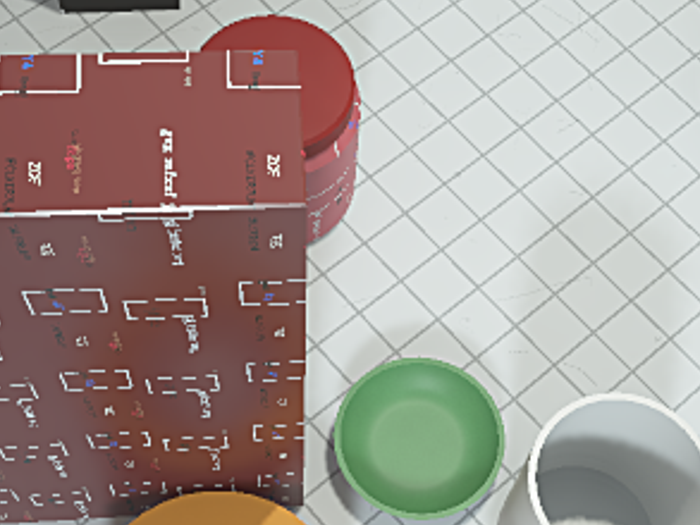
How far does the camera sit from the spot at (x=306, y=468)?
1: 11.1 inches
2: 53.6 inches
3: 24.4 inches
4: 5.1 inches
-> 3
How far does the mug near (x=603, y=507) lie from the point of view of this shot?
1: 24.1 inches
2: 45.9 inches
-> 1
Estimate the distance from the camera to the bowl near (x=419, y=437).
1: 24.6 inches
2: 16.4 inches
3: 37.0 inches
4: 10.9 inches
-> 1
Range to the spot at (x=624, y=430)?
1: 57.2 inches
2: 91.3 inches
3: 22.4 inches
4: 35.8 inches
-> 3
Depth comparison between the spot at (x=658, y=461) and the spot at (x=232, y=115): which is farther?
1: the spot at (x=232, y=115)
2: the spot at (x=658, y=461)
-> 2
Roughly how far is the bowl near (x=419, y=437) from the mug near (x=603, y=507) in the actual scene?
1: 2.3 inches
2: 6.3 inches
3: 3.8 inches
4: 1.4 inches
-> 3
Kindly provide the distance between the spot at (x=694, y=416) and the spot at (x=306, y=468).
1: 1.7 inches
2: 4.8 inches
3: 7.9 inches
4: 2.9 inches
-> 3
Work out how far the spot at (x=502, y=425) is from the camera's viewpoint.
1: 45.3 inches
2: 24.2 inches
-> 2
